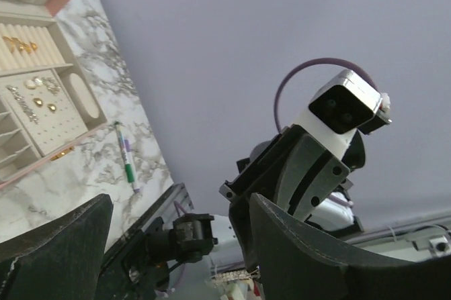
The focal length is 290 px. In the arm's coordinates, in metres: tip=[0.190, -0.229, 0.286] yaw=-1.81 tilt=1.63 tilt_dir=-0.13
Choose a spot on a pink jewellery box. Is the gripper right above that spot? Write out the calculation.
Pink jewellery box: at (3, 107)
Spot straight below the gripper: left of the image
Gap right in the image ~ -0.042 m, after correcting for the viewing angle (in raw pixels, the point is right of the landing spot)
Gap up in the image ~ 0.170 m
Image right, in the arm's axes = (cos(yaw), sin(yaw)) = (cos(-1.81), sin(-1.81)) = (-0.237, -0.972)
Image up, in the arm's axes = (-sin(yaw), cos(yaw)) = (0.972, -0.237)
Move = gap right * image right + gap up * image up = -0.042 * (-0.237, -0.972) + 0.170 * (0.972, -0.237) = (0.175, 0.001) m
Target = tip + move = (0.190, -0.229) + (0.175, 0.001) = (0.365, -0.228) m
Length of the move = sqrt(0.175**2 + 0.001**2) = 0.175 m
Lined up (within 0.02 m)? 0.175 >= 0.02, so no
